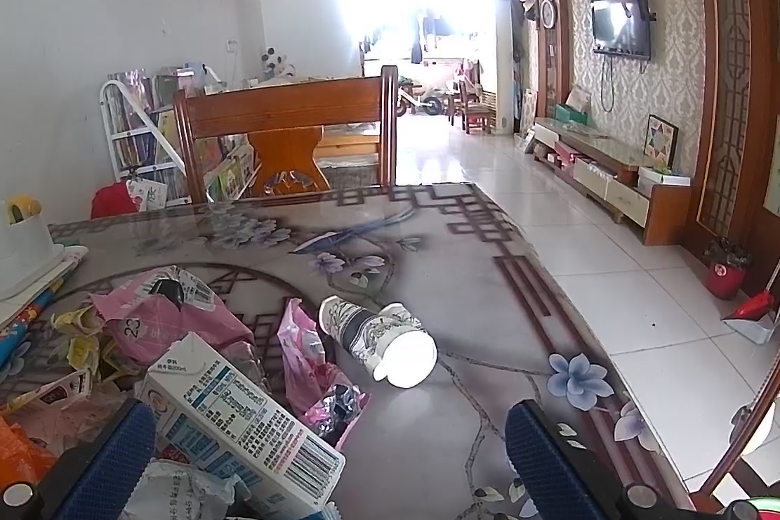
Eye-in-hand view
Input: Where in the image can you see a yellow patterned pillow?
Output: No yellow patterned pillow visible
Input: Give the pixel coordinates of the milk carton.
Output: (x=247, y=430)
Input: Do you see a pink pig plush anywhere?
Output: No
Input: table visible?
Output: Yes
